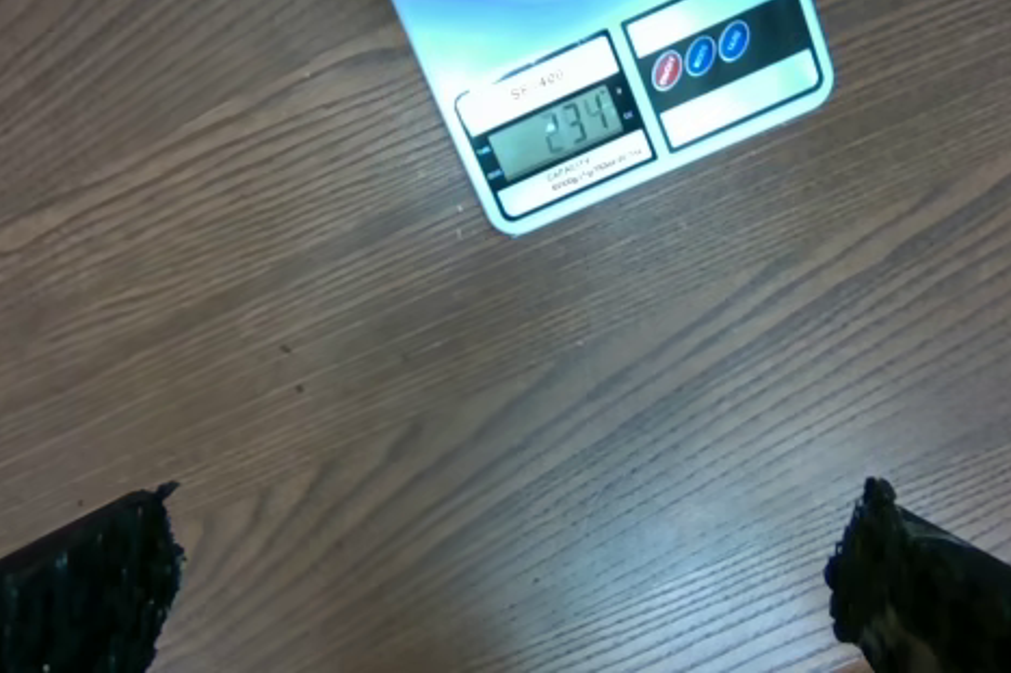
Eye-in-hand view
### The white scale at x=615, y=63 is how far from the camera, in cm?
About 28.2 cm.

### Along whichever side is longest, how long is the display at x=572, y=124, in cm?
About 5.1 cm.

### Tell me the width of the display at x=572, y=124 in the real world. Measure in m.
About 0.021 m.

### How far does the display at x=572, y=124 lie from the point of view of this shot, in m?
About 0.288 m.

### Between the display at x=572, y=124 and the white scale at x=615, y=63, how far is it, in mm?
About 29 mm.

